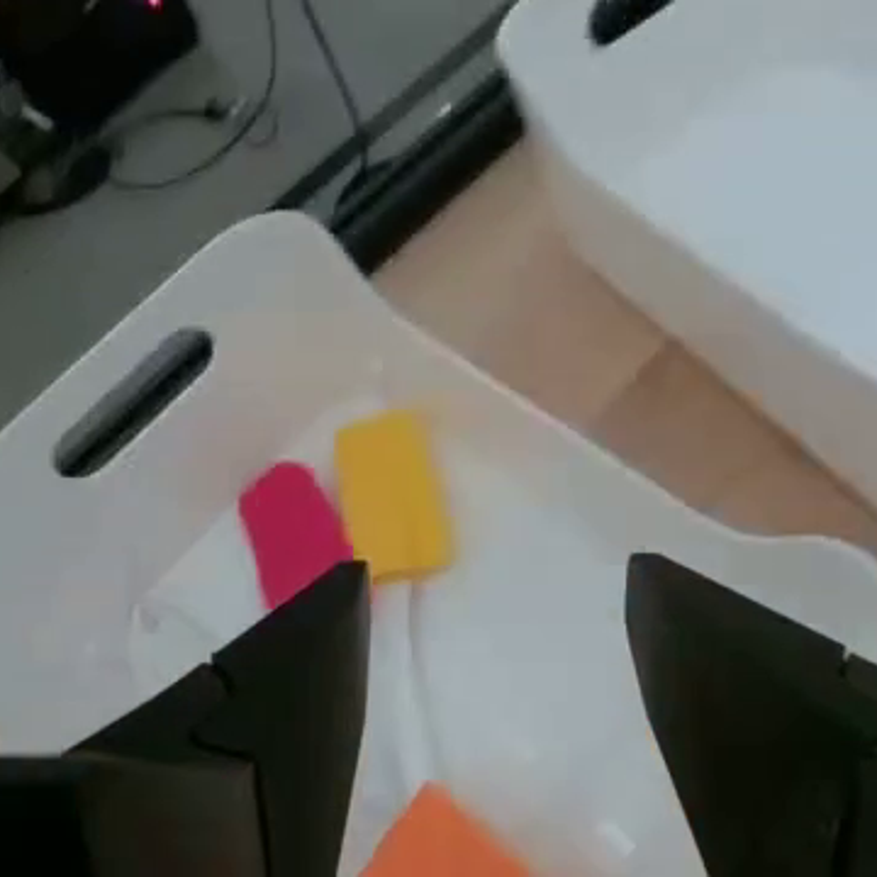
To get the tool pointing straight at the white bin near [868, 181], which way do I go and by how much?
0.138 m right, then 0.049 m up
How far does the hand need to go straight ahead to be even with the white bin near [868, 181]?
About 0.177 m
